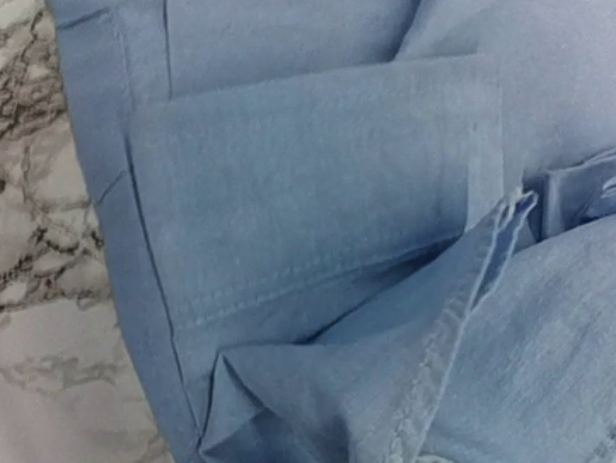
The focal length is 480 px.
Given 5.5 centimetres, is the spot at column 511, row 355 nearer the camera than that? no
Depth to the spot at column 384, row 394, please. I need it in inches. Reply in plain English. The z-distance from the camera to the spot at column 384, row 394 is 3.4 inches.
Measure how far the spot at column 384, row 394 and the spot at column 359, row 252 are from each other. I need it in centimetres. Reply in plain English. The 3D distance between the spot at column 384, row 394 and the spot at column 359, row 252 comes to 5.3 centimetres.
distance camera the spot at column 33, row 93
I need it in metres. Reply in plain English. The z-distance from the camera to the spot at column 33, row 93 is 0.118 metres.
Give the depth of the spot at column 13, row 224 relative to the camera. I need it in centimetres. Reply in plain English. Relative to the camera, the spot at column 13, row 224 sits at a depth of 11.6 centimetres.
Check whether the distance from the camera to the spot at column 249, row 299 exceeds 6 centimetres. yes
